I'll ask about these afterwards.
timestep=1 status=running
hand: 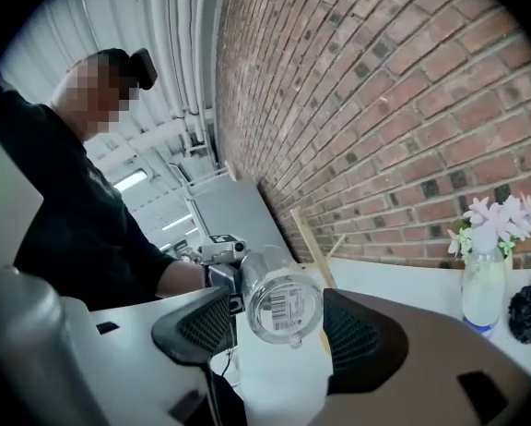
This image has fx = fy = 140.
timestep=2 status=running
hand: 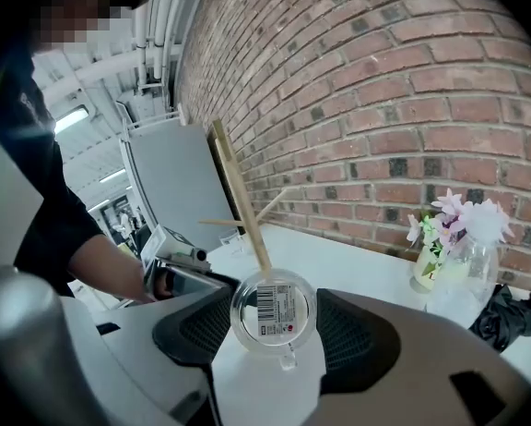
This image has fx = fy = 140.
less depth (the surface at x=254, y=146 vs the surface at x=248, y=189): the surface at x=254, y=146
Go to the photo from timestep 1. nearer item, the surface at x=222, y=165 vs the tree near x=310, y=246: the tree near x=310, y=246
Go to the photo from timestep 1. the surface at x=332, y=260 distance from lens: 67.9 cm
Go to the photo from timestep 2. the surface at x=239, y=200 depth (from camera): 19.3 cm
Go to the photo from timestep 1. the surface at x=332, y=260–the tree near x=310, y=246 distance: 53.6 cm
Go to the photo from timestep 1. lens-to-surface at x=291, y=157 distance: 69.4 cm
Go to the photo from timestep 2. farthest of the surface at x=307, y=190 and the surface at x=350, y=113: the surface at x=307, y=190
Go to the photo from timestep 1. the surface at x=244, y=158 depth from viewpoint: 130.6 cm
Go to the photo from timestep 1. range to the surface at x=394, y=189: 30.6 cm
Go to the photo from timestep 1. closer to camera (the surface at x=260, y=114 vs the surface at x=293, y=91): the surface at x=293, y=91
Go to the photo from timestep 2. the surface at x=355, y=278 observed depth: 28.1 cm
